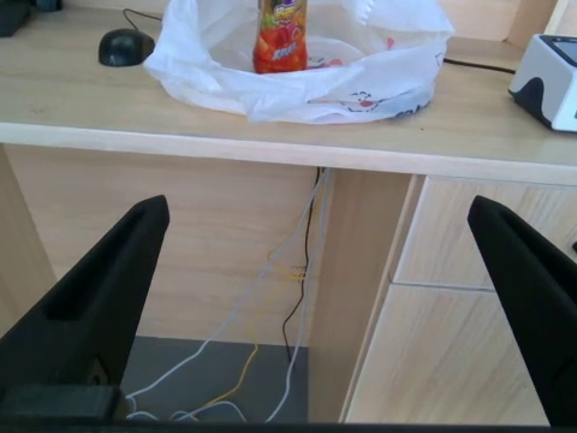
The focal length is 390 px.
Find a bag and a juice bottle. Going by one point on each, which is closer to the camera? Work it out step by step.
Bag: at (378, 40), depth ≈ 49.2 cm
Juice bottle: at (281, 42), depth ≈ 42.7 cm
Depths: 42.7 < 49.2
Closer: juice bottle
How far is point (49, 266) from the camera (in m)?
1.044
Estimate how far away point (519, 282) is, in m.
0.104
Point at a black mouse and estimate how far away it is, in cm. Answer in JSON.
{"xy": [126, 47], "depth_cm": 45.4}
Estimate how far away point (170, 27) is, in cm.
29.5
